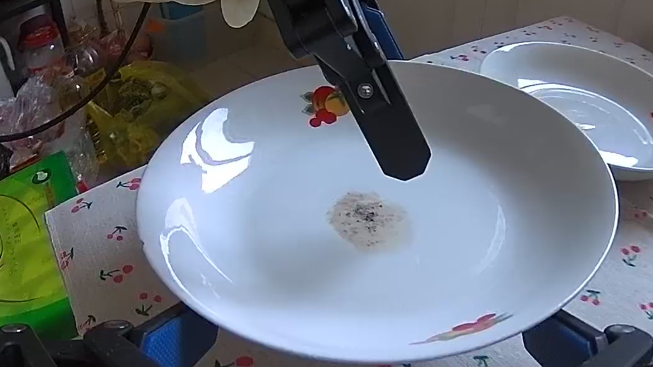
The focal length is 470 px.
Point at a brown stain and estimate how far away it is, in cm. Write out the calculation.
Location: (368, 221)
Endpoints: (328, 221), (409, 221)
Size in pixels = 409 − 328 = 81 px
True size ≈ 3.0 cm
Distance = focal length × true size / size in pixels = 470 × 3.0 / 81 = 17.4 cm
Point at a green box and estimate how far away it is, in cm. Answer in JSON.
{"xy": [3, 252], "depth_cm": 47.5}
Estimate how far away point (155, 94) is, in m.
1.084
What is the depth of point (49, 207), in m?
0.542
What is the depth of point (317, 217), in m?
0.173
